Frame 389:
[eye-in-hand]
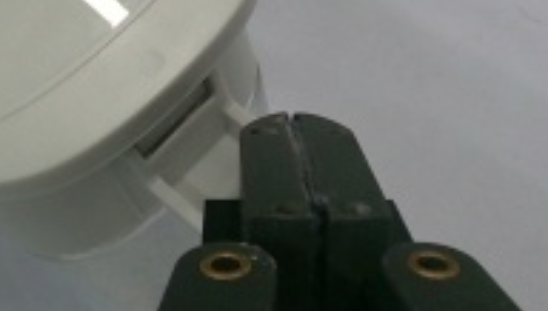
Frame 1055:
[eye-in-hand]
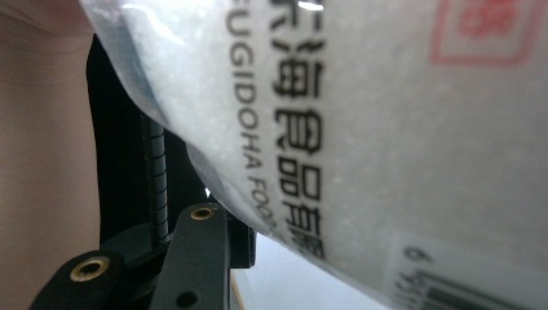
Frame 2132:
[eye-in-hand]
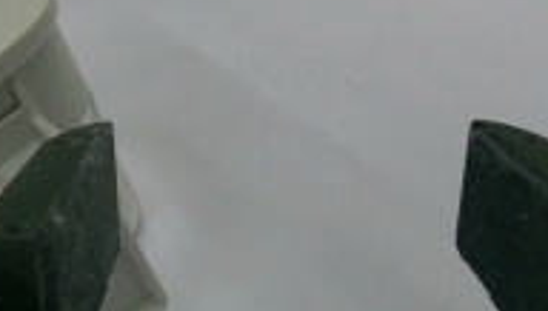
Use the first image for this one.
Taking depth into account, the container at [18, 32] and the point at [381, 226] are 6.9 centimeters apart.
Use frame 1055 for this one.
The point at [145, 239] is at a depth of 26.9 centimeters.
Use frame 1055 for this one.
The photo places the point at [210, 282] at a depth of 6.4 centimeters.
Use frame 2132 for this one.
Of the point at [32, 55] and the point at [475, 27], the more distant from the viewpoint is the point at [475, 27].
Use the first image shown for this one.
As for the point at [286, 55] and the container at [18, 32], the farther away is the point at [286, 55].
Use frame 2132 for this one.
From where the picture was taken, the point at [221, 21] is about 30.8 centimeters away.
